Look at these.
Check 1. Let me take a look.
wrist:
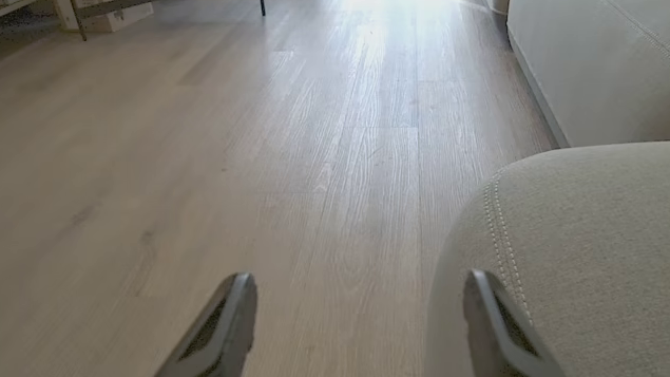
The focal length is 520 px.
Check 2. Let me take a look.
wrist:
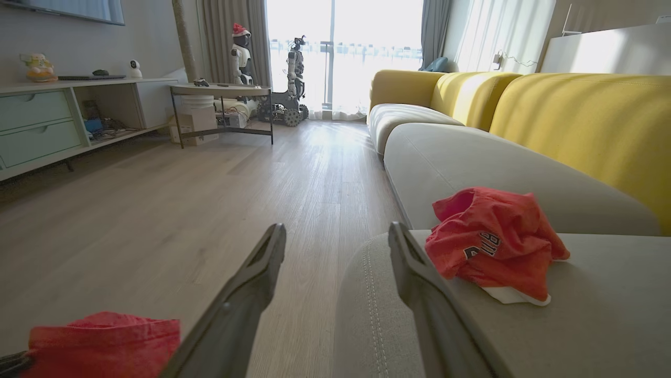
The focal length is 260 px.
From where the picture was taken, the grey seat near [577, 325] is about 1 ft away.
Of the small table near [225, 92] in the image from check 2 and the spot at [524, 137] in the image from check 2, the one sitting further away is the small table near [225, 92] in the image from check 2.
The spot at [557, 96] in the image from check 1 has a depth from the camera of 3 ft.
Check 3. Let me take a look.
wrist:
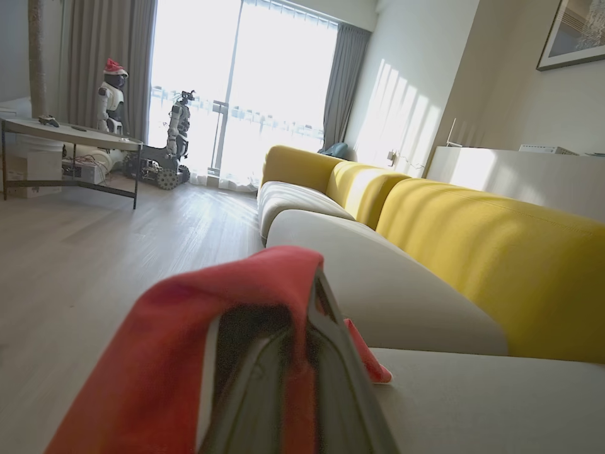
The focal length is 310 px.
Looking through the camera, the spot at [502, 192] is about 4 ft away.
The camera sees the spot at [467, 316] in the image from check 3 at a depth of 3 ft.
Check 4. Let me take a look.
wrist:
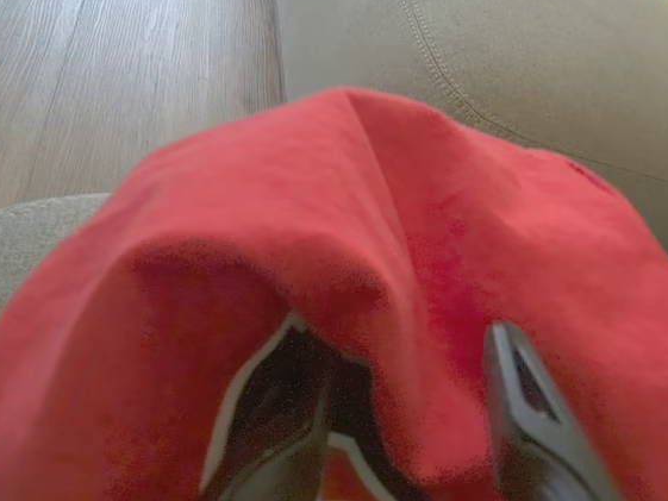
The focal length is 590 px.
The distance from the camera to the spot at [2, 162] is 2 ft.
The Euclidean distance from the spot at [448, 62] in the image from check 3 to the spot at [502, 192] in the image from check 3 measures 4 ft.
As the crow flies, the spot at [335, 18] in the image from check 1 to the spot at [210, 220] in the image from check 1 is 5 ft.
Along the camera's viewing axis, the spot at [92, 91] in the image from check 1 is 5 ft out.
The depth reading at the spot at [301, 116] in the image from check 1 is 5 ft.
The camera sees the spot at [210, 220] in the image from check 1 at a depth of 3 ft.
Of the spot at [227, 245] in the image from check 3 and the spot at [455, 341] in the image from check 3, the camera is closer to the spot at [455, 341] in the image from check 3.
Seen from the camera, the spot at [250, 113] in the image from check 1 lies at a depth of 5 ft.
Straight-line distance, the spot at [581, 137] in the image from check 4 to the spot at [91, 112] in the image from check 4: 2 ft.
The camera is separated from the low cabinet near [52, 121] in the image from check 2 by 4 ft.
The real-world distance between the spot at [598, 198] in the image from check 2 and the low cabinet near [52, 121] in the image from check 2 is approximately 7 ft.
